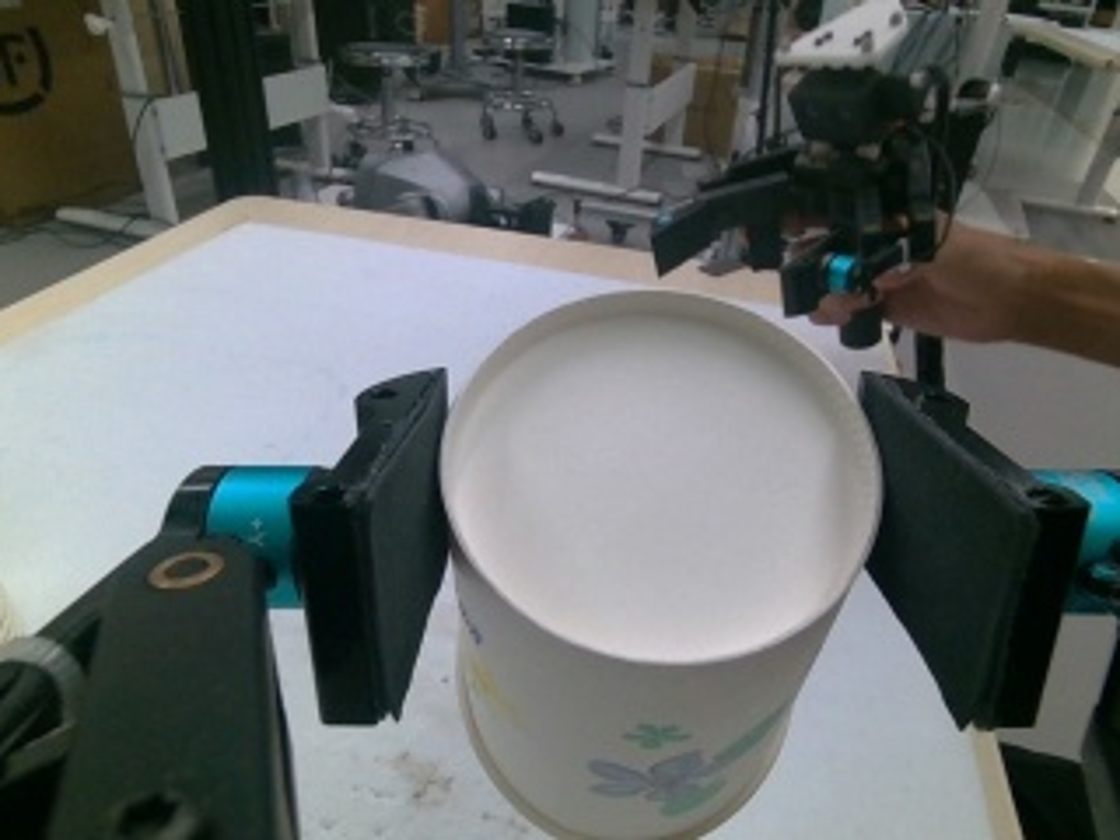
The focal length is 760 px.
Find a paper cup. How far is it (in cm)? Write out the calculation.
Location: (663, 491)
Opposite edges: (456, 563), (859, 563)
Apparent span = 859 - 456 = 403 px
Physical span ~ 4.4 cm
Distance from the camera = focal length * physical span / apparent span = 760 * 4.4 / 403 = 8.3 cm
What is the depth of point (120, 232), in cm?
215.8
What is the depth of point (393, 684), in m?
0.080
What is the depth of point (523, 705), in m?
0.090
